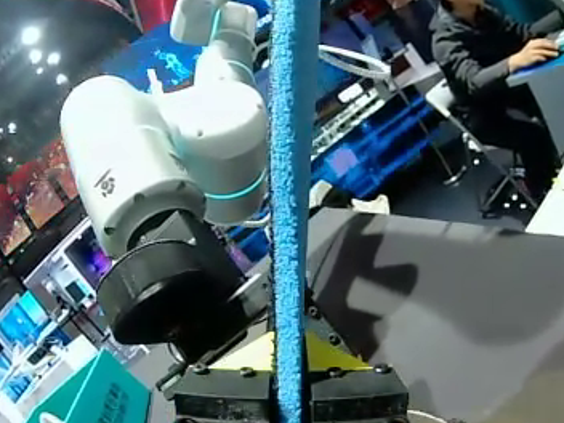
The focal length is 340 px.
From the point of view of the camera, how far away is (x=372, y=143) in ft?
8.148

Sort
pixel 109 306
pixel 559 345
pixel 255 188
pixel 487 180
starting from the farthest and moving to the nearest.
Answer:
pixel 487 180, pixel 255 188, pixel 559 345, pixel 109 306

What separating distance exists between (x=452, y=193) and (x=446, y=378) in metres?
2.135

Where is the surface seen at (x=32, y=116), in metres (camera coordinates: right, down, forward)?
(-4.433, -1.660, 4.636)

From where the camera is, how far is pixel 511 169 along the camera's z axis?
134.1 cm

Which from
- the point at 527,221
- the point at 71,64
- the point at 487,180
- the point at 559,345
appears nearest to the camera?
the point at 559,345

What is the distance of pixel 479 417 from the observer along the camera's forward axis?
18.8cm

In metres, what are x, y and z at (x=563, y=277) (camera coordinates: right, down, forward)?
(0.255, 0.062, 0.227)

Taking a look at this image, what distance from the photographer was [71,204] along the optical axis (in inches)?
206.27

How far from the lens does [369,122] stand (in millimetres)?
2473

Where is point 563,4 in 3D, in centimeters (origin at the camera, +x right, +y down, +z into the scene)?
(42.1, -32.2, 30.6)

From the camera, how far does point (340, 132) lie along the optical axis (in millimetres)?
2432

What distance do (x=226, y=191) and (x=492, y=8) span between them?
4.841 feet

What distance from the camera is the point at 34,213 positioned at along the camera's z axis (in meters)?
4.865

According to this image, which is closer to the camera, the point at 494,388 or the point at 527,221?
the point at 494,388

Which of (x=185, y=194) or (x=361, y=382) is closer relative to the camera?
(x=361, y=382)

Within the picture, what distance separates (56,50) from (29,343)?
4.725 metres

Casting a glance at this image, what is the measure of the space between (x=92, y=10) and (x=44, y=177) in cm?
288.7

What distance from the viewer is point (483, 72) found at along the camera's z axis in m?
0.965

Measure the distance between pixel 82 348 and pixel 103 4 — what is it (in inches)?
205.72

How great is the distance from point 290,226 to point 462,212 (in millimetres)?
2067

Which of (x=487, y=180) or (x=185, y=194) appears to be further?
(x=487, y=180)

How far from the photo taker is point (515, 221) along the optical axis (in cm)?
141.1
